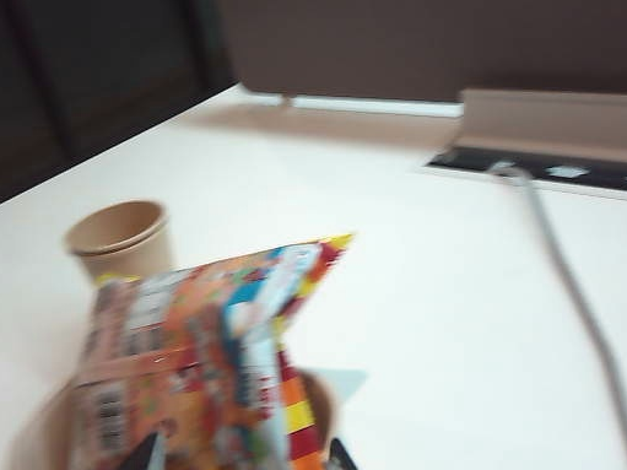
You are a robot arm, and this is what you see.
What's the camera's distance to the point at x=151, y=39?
337.2 centimeters

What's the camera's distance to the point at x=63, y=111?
306.4 centimeters

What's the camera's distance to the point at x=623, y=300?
40.2 centimeters

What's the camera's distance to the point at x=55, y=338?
47.9 centimeters

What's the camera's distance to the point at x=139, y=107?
342.1 centimeters

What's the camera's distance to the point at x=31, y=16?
281.9 centimeters

